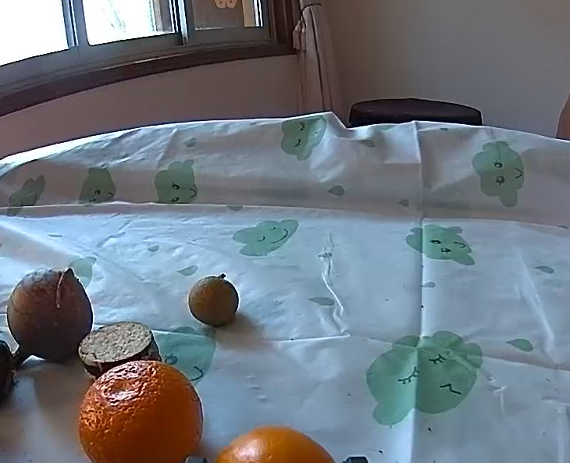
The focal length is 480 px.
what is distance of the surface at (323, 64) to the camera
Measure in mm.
2342 millimeters

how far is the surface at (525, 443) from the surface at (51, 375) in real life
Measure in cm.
22.2 centimeters

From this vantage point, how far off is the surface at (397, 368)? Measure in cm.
19.9 centimeters

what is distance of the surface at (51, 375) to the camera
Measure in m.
0.214 meters

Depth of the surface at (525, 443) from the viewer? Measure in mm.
154 millimeters

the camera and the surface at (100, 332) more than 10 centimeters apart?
Yes

